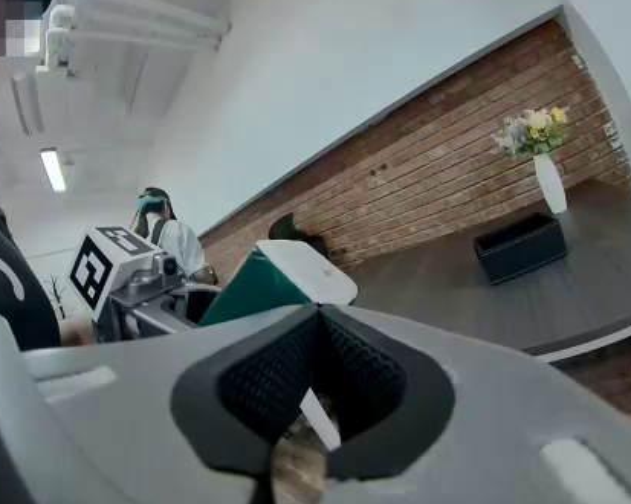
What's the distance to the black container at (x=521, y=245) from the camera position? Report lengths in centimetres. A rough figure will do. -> 41 centimetres
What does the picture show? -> It shows a tilted close-up of a gripper in a room with a brick wall, a dark table with a black box and a vase of flowers, and a person in the background.
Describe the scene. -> A gripper with black, textured fingertips fills the foreground, with a green and white object just beyond it. To the right, a dark wooden table holds a black box and a white vase of flowers in front of a brick wall. On the left, someone in a white top stands near a device carrying black and white square markers, under a white ceiling with a lit lamp.
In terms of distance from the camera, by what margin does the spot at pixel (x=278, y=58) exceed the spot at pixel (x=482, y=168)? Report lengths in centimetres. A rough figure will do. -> 19 centimetres
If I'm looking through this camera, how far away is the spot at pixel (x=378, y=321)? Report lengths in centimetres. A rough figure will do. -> 10 centimetres
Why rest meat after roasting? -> Resting lets the juices settle, so less runs out when the meat is cut.
